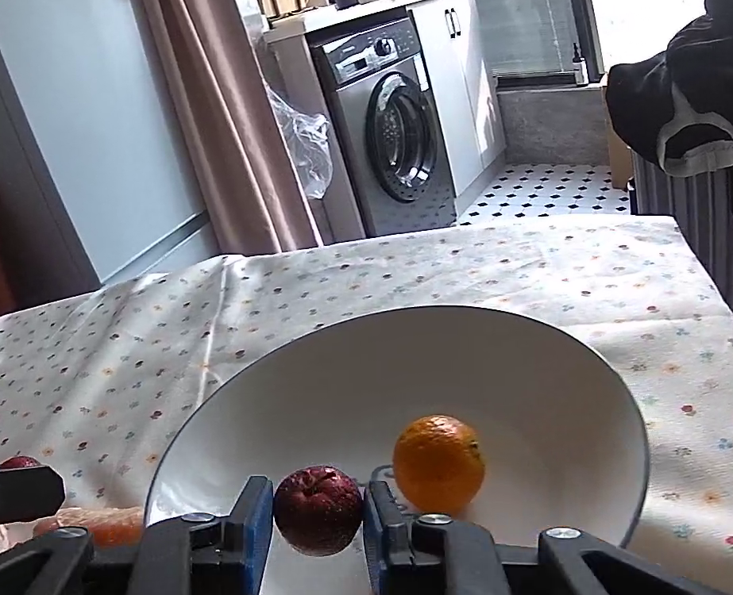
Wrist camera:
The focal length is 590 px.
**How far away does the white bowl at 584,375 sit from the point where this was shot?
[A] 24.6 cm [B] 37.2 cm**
[A] 24.6 cm

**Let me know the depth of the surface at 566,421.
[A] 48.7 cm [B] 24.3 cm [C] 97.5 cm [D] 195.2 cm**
[B] 24.3 cm

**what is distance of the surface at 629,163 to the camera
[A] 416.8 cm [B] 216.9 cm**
[B] 216.9 cm

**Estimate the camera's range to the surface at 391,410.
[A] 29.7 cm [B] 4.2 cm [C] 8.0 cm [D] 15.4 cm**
[A] 29.7 cm

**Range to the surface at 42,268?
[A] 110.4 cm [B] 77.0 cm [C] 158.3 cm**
[A] 110.4 cm

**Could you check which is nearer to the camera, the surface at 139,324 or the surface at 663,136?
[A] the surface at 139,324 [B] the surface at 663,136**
[A] the surface at 139,324

